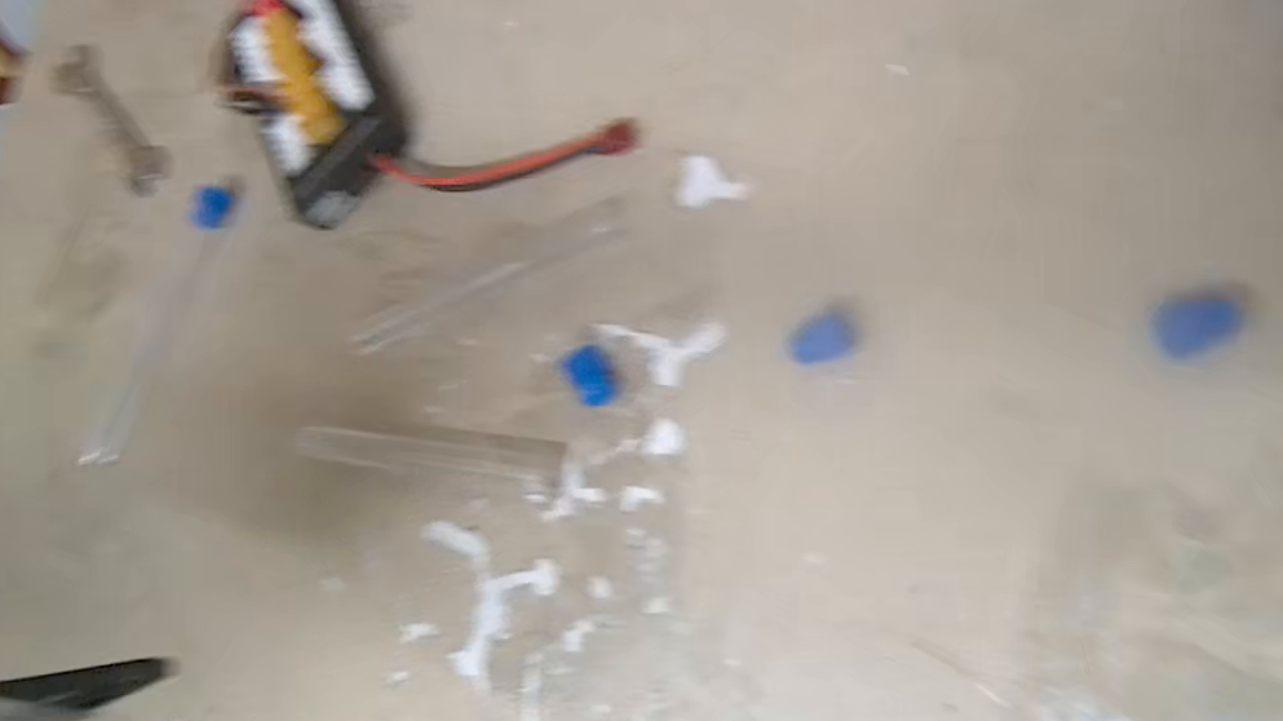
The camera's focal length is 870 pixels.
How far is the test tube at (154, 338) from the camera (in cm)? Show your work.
True size: about 16.4 cm
Endpoints: (100, 464), (223, 182)
Apparent size = sqrt((223 - 100)^2 + (464 - 182)^2) = 308 px
Depth = focal length * true size / apparent size = 870 * 16.4 / 308 = 46.3 cm
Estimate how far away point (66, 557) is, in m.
0.48
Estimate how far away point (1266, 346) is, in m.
0.26
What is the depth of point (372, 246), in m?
0.42
